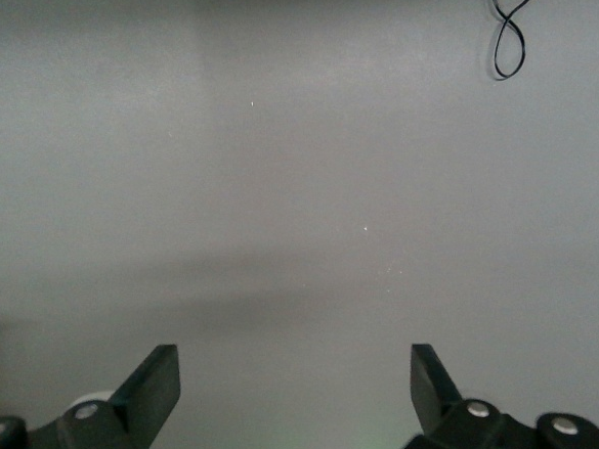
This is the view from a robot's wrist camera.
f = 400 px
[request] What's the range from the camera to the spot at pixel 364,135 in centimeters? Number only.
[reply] 53.7
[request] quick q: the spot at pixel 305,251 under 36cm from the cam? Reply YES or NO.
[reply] NO
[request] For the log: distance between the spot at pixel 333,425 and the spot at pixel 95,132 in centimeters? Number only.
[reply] 57.8
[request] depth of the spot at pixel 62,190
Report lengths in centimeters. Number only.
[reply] 57.2
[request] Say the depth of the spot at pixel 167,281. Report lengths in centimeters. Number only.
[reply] 60.0
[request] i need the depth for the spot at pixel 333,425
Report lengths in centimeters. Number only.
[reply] 65.2
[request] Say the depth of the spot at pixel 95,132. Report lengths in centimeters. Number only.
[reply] 55.0
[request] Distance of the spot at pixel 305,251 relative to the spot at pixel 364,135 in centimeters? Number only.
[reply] 18.4
